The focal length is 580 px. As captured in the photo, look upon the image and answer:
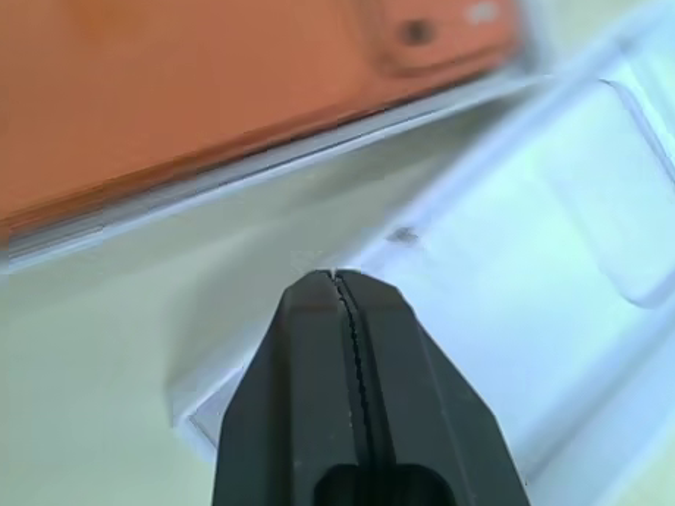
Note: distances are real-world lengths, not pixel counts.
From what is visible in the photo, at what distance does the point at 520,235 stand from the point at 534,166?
25 mm

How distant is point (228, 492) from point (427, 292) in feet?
0.463

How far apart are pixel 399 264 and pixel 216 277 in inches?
2.34

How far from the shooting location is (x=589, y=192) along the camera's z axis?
225 millimetres

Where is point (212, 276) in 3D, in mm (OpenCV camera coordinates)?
(-37, 7, 167)

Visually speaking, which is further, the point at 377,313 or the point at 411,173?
the point at 411,173

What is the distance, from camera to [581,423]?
0.711ft

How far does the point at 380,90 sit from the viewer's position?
16.7cm

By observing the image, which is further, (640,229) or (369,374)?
(640,229)

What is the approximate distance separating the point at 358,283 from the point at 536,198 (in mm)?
144

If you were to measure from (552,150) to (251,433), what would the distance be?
18.4 centimetres

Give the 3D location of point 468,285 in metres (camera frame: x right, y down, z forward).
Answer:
(0.044, 0.011, 0.202)

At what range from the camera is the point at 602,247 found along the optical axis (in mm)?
227

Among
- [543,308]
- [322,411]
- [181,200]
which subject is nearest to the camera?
[322,411]

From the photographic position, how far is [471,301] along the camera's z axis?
0.203 m

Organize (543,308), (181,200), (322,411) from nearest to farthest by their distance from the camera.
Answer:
(322,411) → (181,200) → (543,308)

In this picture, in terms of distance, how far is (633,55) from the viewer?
22.8 centimetres

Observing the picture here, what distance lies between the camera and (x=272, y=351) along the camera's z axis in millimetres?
74

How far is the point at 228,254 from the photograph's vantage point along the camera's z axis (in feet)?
0.554

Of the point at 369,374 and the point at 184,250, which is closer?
the point at 369,374

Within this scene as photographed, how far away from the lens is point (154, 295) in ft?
0.528

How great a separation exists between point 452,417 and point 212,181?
103 mm

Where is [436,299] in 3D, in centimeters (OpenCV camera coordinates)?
(3.3, 1.6, 19.7)
